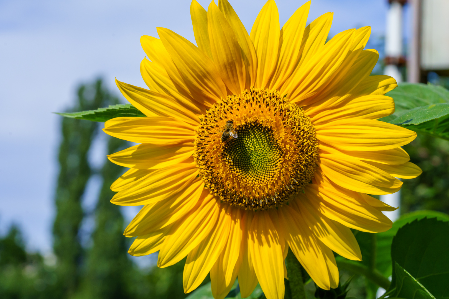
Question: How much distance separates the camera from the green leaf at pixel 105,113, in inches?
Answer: 15.1 in

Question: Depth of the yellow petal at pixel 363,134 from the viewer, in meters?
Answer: 0.356 m

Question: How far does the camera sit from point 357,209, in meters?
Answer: 0.359 m

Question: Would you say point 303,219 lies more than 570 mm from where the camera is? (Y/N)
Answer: N

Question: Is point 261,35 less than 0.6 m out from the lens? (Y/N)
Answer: Y

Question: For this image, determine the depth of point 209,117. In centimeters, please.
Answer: 39.1 cm

